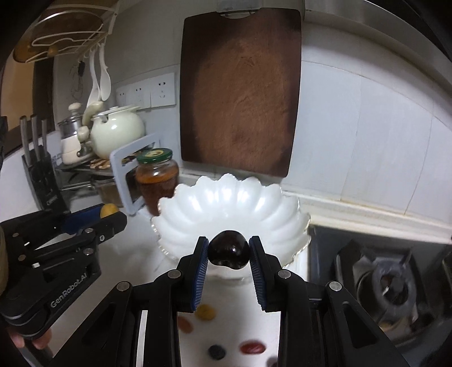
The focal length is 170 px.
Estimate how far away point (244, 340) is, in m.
0.170
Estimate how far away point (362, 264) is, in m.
0.226
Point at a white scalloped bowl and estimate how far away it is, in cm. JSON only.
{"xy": [208, 208], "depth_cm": 39.9}
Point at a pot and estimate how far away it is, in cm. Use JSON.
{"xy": [118, 126], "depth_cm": 33.4}
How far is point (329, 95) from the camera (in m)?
0.276
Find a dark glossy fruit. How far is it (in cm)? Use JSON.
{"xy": [228, 249], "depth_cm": 10.8}
